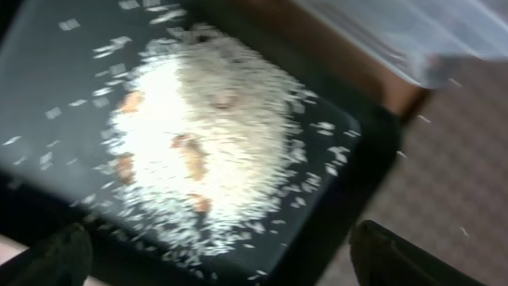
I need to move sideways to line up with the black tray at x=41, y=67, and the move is 116 millimeters left.
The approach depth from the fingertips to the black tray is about 136 millimeters.
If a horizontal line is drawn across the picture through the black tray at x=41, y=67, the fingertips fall below it.
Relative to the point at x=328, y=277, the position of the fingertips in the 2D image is higher.
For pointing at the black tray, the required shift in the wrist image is up.
